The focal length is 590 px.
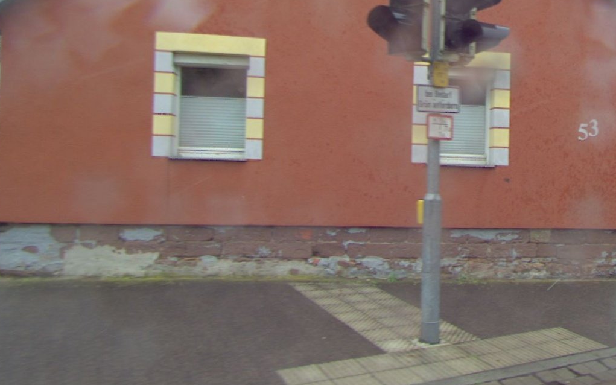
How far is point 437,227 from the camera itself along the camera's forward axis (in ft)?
24.0

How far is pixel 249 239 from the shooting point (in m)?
7.39

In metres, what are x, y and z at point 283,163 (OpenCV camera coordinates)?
(-0.26, -0.33, 7.26)

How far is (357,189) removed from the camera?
7.26m

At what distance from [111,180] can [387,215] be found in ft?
10.5

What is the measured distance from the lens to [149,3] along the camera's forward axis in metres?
7.19

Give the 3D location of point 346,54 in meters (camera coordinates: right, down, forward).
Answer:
(0.47, -1.62, 7.23)

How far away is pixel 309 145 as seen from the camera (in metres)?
7.25

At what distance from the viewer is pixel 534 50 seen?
23.4 feet

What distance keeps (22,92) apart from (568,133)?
6.48 meters

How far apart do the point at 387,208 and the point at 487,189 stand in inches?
50.5

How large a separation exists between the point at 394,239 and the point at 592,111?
9.88 ft

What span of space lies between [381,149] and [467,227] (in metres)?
1.44

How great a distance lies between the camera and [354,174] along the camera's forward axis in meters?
7.25

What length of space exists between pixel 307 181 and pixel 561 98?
3.37m

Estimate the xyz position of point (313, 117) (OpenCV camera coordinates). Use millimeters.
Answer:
(80, -869, 7232)

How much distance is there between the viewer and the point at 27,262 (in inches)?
292

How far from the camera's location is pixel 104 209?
289 inches
